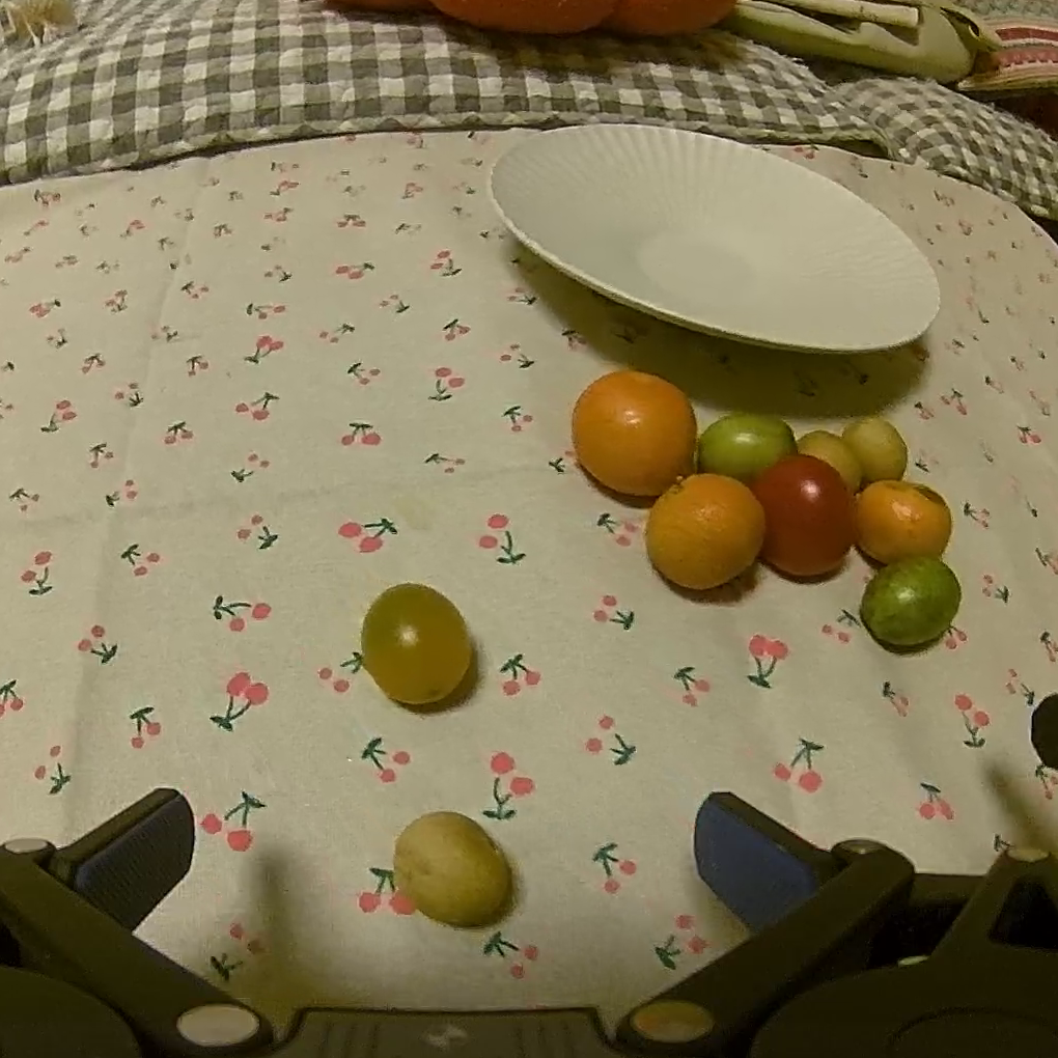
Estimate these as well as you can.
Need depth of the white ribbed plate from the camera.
34.6 centimeters
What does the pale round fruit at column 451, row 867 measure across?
2.6 centimeters
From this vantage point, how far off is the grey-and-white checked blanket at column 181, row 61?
38.2 centimeters
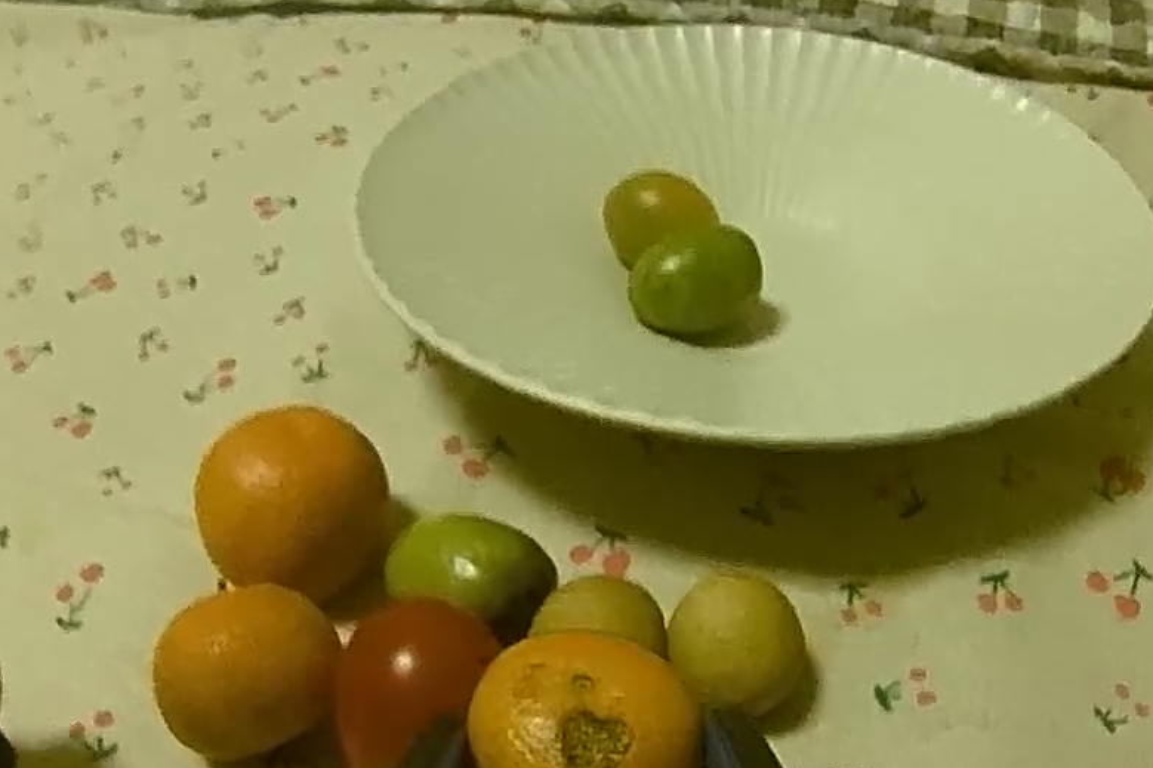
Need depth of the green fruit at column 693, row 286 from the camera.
27.2 centimeters
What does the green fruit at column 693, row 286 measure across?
3.4 centimeters
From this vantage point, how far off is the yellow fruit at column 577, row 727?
12.8 centimeters
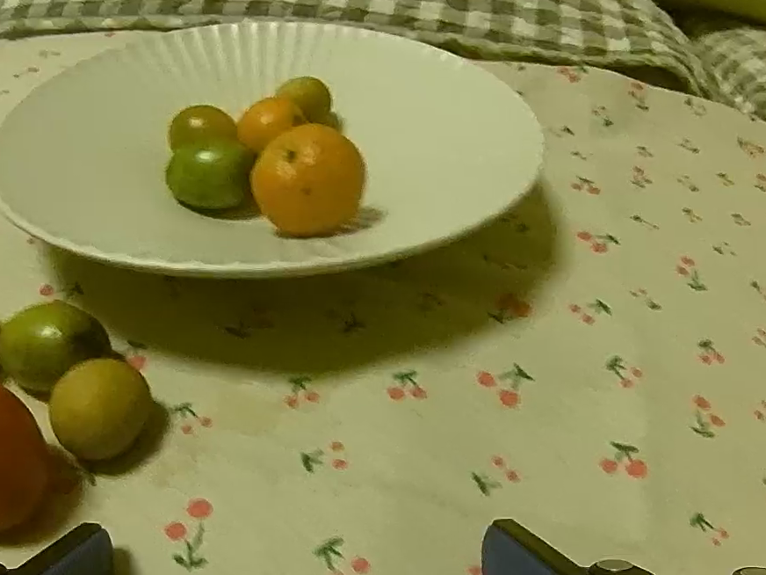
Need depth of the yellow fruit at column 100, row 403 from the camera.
16.2 centimeters
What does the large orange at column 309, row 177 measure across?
3.6 centimeters
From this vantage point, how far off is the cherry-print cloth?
19.8 centimeters
